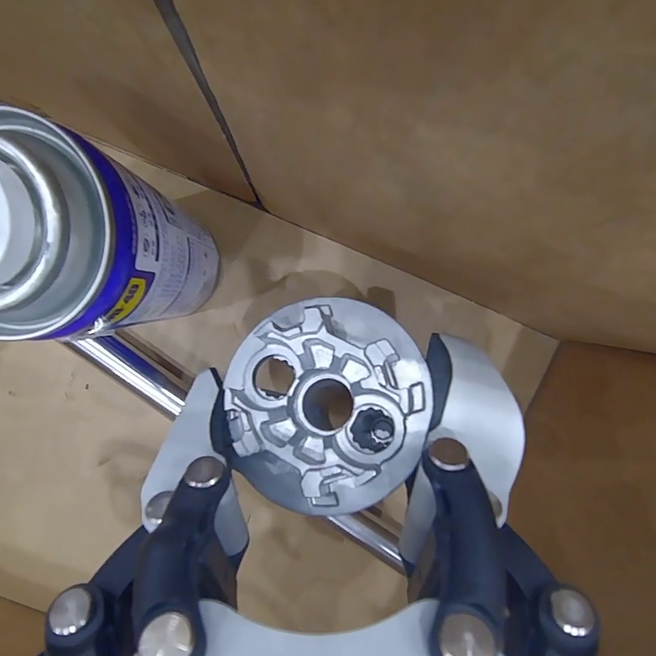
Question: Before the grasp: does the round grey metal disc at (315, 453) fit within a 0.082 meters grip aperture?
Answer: yes

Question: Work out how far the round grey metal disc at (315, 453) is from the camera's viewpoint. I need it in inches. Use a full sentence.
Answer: From the viewpoint of this photo, the round grey metal disc at (315, 453) is 4.0 inches away.

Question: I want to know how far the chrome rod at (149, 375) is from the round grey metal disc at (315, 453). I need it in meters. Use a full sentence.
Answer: Between the chrome rod at (149, 375) and the round grey metal disc at (315, 453), the distance is 0.096 meters.

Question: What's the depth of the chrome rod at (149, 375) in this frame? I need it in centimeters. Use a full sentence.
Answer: The distance between the lens and the chrome rod at (149, 375) is 16.5 centimeters.

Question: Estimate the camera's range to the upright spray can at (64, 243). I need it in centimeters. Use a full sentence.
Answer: From the viewpoint of this photo, the upright spray can at (64, 243) is 7.2 centimeters away.

